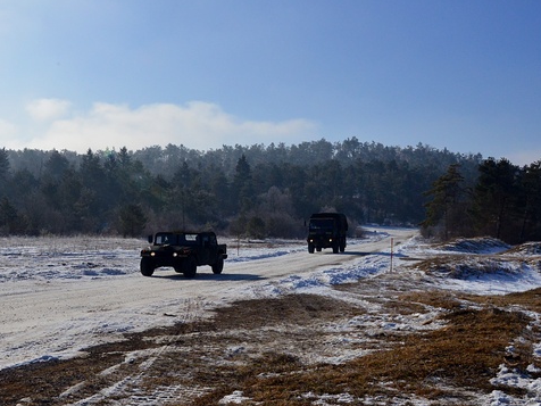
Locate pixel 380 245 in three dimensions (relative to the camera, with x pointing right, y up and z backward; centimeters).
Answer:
(1034, -412, -5911)

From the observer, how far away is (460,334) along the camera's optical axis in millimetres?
11308

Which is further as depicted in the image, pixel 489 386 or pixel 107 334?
pixel 107 334

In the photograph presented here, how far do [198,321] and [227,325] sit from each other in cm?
77

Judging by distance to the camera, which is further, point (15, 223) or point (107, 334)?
point (15, 223)

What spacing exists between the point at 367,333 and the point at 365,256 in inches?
1015

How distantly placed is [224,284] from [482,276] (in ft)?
40.5

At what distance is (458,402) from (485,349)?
8.98 feet

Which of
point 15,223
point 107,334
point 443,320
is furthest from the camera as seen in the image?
point 15,223

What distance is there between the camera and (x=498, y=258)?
108 ft

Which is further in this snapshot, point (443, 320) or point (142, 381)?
point (443, 320)

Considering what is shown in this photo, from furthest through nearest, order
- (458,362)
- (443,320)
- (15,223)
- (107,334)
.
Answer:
(15,223) > (443,320) > (107,334) > (458,362)

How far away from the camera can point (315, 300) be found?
678 inches

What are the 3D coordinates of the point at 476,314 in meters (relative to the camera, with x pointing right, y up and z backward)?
(4.52, -2.48, -13.68)

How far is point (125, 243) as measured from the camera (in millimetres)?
47712

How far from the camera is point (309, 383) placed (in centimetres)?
775

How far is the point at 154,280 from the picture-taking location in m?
22.0

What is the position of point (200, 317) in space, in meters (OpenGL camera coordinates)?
(-1.56, -2.56, -13.45)

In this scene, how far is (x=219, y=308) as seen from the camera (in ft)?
49.2

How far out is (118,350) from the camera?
9734 mm

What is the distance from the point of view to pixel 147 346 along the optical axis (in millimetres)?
10153

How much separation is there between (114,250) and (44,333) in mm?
28180

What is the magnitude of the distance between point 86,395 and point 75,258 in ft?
84.3
